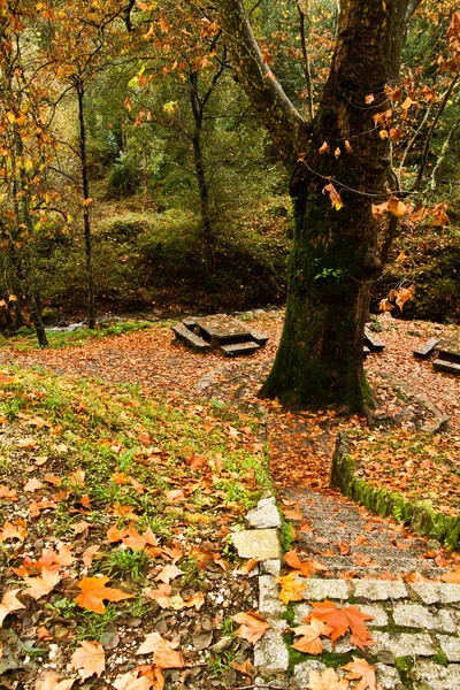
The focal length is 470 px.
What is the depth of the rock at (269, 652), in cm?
198.1
